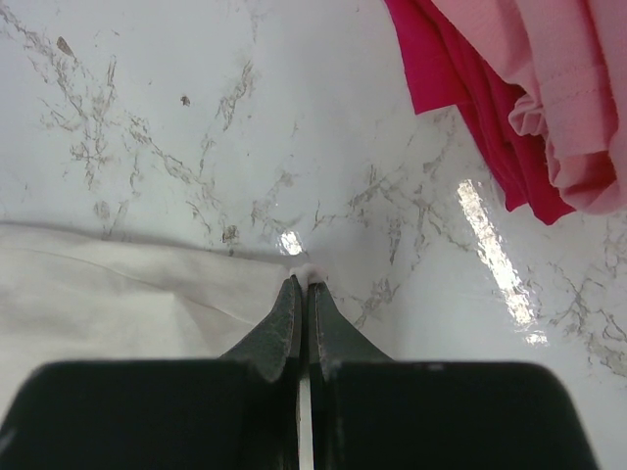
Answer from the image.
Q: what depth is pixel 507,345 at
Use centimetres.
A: 20.0 cm
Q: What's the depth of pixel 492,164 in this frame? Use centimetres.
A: 18.0 cm
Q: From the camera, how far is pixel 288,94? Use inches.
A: 8.2 in
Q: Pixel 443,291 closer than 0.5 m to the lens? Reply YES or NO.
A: YES
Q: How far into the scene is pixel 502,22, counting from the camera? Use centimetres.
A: 12.6 cm
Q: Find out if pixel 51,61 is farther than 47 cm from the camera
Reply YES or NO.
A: NO
